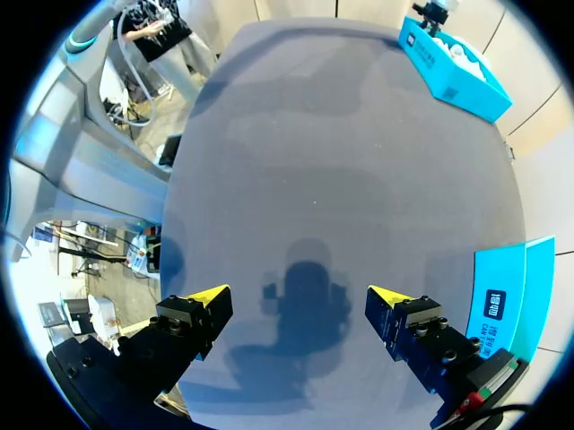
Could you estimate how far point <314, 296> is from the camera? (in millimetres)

275 mm.

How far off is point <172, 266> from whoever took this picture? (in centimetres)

29.6 cm.

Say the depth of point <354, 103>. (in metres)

0.336 m.

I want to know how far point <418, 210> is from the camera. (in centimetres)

28.7 cm.

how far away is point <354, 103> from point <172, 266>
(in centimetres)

49.8 cm.

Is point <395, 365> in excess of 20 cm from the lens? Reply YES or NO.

YES.

